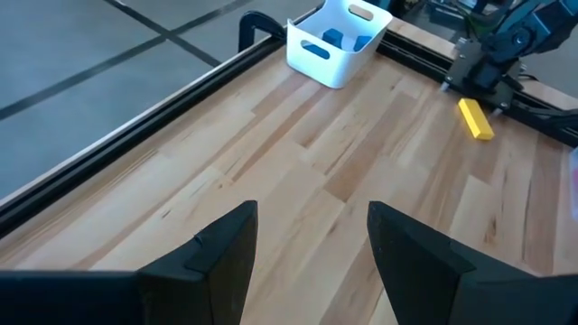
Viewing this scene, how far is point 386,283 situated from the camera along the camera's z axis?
9.3 centimetres

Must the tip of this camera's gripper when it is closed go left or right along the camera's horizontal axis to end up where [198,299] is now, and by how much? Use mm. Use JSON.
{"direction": "left", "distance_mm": 27}

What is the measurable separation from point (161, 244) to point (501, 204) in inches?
18.44

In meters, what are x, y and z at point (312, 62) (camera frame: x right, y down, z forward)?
(0.037, -0.180, 0.512)

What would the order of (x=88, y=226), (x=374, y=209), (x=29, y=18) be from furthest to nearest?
(x=29, y=18)
(x=88, y=226)
(x=374, y=209)

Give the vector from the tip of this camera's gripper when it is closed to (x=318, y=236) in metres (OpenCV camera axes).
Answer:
(0.023, 0.068, 0.250)

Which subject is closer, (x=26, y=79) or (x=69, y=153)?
(x=69, y=153)

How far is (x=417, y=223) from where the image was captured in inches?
3.42

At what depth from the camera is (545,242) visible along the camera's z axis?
1.305 ft

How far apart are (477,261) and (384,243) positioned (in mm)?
31

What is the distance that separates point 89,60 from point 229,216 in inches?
85.32

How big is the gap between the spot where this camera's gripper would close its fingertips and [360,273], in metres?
0.26

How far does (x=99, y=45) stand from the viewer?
1.86 metres

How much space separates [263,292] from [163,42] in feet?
6.87

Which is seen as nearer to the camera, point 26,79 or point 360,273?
point 360,273

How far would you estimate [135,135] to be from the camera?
0.39m

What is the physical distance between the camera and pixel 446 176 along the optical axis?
0.45m

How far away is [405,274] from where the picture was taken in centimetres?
8.1

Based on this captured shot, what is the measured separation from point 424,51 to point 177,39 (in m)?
1.87

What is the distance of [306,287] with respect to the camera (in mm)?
323

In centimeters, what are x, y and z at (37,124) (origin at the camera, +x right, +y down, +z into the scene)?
(-126.5, -20.6, 144.4)

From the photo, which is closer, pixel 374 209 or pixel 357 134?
pixel 374 209

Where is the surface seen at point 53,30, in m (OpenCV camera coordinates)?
(-1.549, -0.882, 1.890)

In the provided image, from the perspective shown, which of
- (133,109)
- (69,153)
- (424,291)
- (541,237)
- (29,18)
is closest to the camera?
(424,291)

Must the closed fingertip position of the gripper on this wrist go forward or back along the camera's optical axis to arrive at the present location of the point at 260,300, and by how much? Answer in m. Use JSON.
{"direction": "forward", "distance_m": 0.200}

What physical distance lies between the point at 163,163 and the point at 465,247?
38.1 centimetres

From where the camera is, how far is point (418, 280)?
0.07 m
